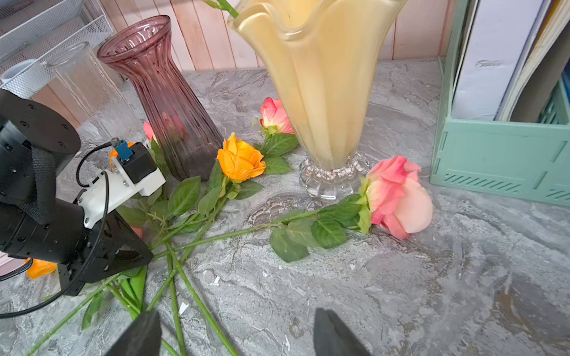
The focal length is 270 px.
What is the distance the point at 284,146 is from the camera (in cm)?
42.4

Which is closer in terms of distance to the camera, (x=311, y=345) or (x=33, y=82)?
(x=311, y=345)

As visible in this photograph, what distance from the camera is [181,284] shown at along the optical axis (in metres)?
0.332

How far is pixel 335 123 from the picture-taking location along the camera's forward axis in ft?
0.918

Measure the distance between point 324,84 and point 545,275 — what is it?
0.249 m

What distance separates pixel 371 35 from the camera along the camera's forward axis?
0.697 ft

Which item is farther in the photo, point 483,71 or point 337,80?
point 483,71

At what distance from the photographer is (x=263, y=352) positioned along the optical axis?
0.275 m

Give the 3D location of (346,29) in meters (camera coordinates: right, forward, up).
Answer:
(0.042, 0.204, 0.100)

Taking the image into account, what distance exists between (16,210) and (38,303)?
246 mm

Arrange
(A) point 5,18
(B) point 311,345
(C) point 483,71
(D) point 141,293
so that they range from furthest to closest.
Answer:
1. (A) point 5,18
2. (D) point 141,293
3. (C) point 483,71
4. (B) point 311,345

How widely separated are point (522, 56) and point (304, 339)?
1.023 feet

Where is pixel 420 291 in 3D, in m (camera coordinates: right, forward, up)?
(0.125, 0.290, -0.101)

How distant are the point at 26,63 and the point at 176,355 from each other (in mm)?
712

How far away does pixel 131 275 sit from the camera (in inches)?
12.89

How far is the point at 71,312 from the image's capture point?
32.7 centimetres

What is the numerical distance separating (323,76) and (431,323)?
224 millimetres

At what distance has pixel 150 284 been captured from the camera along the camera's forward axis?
338 mm

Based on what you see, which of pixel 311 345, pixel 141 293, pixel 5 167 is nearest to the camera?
pixel 5 167

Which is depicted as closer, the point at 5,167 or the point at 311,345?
the point at 5,167

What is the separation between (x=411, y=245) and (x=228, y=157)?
233 mm

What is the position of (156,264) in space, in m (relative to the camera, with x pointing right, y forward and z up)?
(-0.178, 0.355, -0.111)

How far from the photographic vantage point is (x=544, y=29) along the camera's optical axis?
260mm
